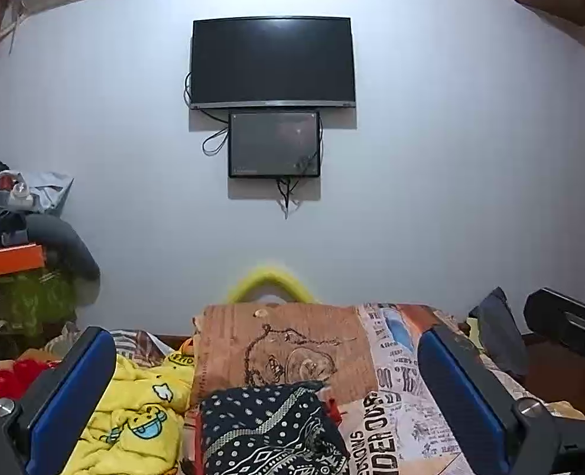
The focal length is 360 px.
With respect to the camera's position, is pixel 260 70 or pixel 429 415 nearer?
pixel 429 415

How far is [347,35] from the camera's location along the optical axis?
1301mm

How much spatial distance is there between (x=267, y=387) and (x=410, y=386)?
0.27 meters

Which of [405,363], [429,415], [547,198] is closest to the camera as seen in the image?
[429,415]

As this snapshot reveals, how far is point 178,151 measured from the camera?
1.40 meters

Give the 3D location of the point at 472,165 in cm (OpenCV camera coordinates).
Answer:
(81.6, -31.6, 147.4)

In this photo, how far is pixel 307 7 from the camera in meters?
1.33

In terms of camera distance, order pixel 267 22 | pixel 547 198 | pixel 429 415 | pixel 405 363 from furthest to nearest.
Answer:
pixel 547 198 > pixel 267 22 > pixel 405 363 > pixel 429 415

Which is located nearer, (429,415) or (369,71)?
(429,415)

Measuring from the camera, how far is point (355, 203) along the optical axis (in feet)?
4.83

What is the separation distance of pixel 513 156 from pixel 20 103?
2381 millimetres

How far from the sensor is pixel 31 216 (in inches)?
43.83

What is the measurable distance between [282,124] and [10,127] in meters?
1.32

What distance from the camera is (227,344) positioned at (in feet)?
2.18

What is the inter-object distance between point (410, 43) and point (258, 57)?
0.68m

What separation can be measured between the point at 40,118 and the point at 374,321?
1620 mm

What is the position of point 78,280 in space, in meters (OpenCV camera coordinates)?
(-0.961, 0.203, 1.433)

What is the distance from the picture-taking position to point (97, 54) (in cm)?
129.9

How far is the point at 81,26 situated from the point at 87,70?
24.4 centimetres

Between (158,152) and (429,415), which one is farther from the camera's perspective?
(158,152)

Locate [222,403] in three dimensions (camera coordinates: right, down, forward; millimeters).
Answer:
(-111, 273, 544)

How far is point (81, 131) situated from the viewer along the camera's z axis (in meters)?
1.35

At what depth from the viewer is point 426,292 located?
5.101 ft
